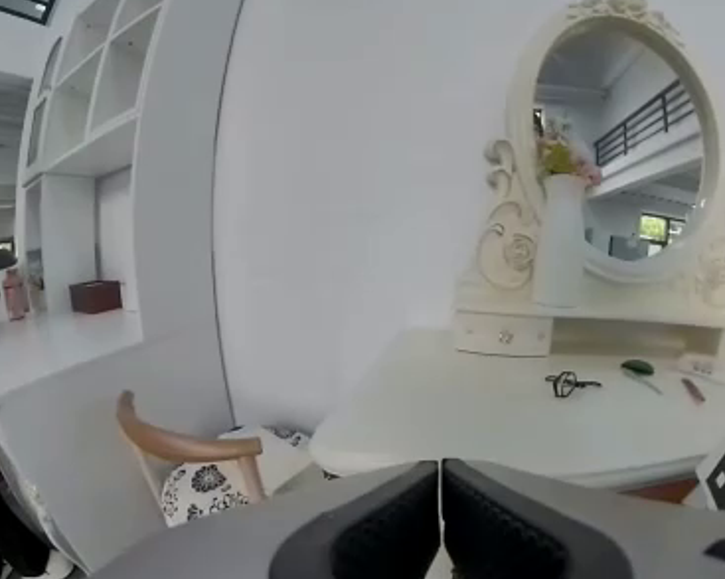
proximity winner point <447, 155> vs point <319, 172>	Point <447, 155>
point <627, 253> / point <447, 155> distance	452mm
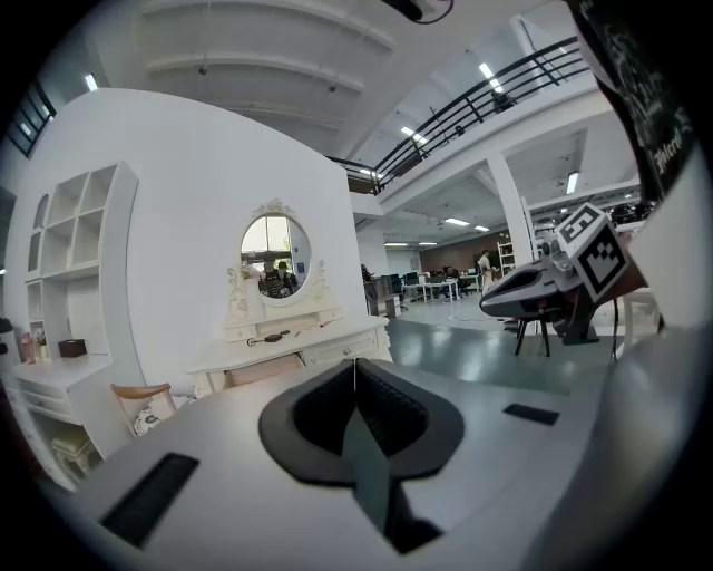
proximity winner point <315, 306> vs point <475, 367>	Point <315, 306>
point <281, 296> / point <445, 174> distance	3096mm
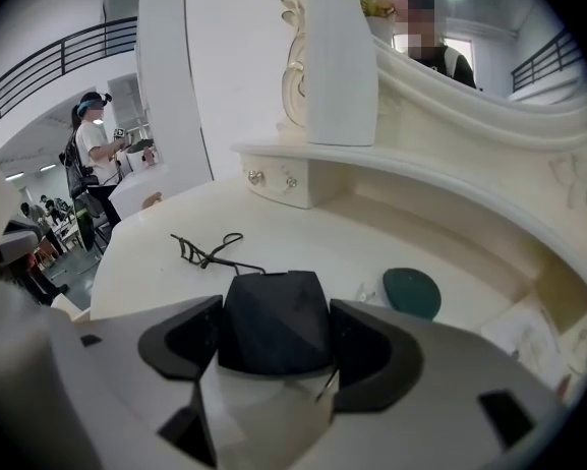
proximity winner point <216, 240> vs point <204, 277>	Point <204, 277>
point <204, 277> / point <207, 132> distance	858mm
